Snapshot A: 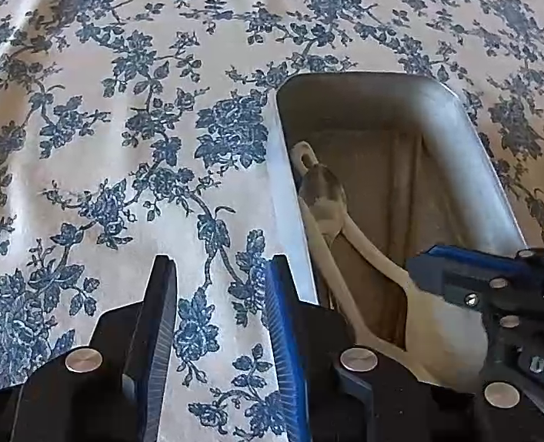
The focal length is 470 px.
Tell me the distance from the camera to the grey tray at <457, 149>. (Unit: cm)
28.7 cm
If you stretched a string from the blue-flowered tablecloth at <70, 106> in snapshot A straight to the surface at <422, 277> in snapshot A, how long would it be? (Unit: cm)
25.4 cm
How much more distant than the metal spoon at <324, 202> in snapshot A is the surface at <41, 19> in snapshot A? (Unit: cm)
7.2 cm
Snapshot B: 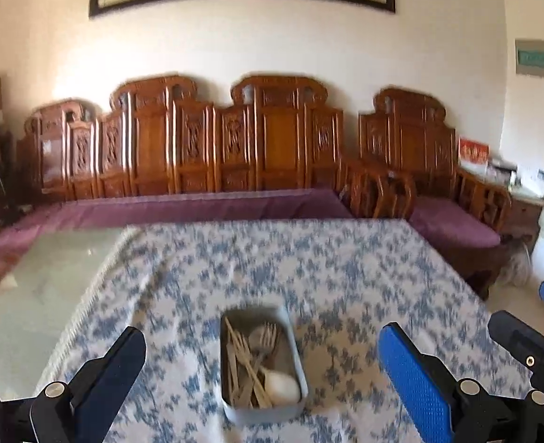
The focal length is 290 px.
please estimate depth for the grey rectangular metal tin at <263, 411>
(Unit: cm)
32.7 cm
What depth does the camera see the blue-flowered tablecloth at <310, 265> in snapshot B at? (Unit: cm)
73.9 cm
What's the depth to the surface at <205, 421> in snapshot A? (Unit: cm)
21.6 cm
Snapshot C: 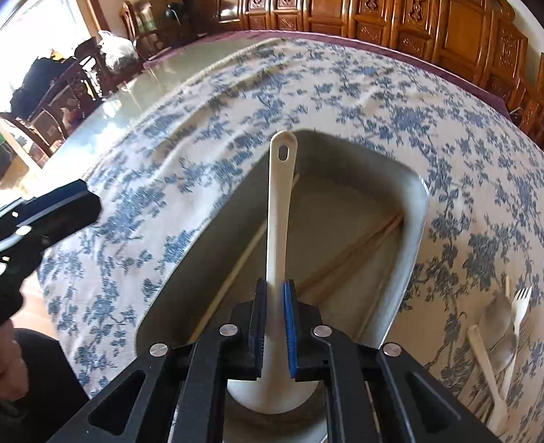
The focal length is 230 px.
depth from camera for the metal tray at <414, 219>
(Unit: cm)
14.2 cm
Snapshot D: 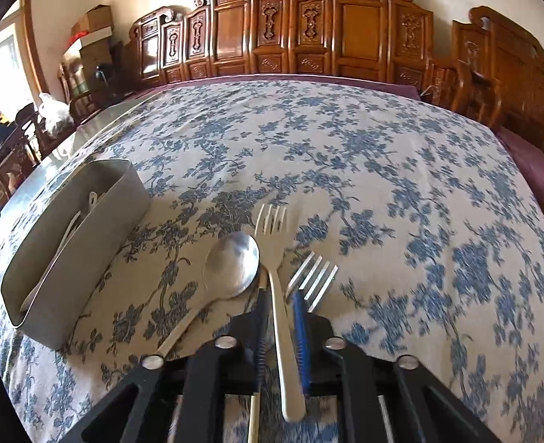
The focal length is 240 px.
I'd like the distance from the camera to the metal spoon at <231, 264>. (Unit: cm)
17.0 cm
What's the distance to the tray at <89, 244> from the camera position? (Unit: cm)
16.6 cm
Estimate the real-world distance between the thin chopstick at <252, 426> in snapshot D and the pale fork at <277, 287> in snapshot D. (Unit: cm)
9.4 cm
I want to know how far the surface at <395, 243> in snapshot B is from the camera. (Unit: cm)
85.8 cm
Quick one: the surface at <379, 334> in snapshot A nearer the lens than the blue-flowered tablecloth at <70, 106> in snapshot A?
Yes
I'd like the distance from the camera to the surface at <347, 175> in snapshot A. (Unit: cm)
30.2 cm
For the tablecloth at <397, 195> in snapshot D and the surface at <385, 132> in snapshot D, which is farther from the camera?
The surface at <385, 132> in snapshot D
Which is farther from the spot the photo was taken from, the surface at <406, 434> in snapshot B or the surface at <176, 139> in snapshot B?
The surface at <176, 139> in snapshot B
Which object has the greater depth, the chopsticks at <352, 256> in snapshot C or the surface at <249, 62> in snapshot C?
The surface at <249, 62> in snapshot C
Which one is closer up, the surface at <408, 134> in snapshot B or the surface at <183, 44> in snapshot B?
The surface at <183, 44> in snapshot B
